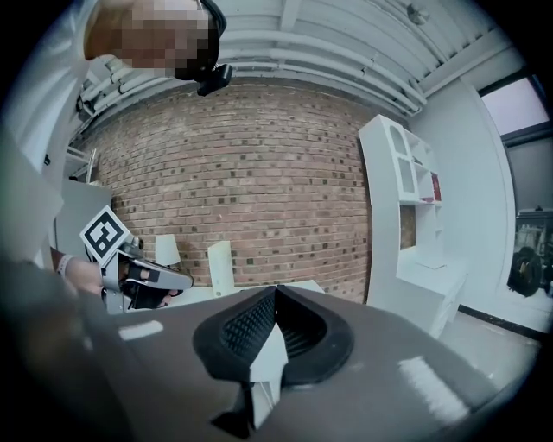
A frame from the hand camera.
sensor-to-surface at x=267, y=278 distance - 0.838 metres
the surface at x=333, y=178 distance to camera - 0.905 metres
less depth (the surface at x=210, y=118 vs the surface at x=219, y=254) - the surface at x=219, y=254
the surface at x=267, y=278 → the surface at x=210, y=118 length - 1.270 metres
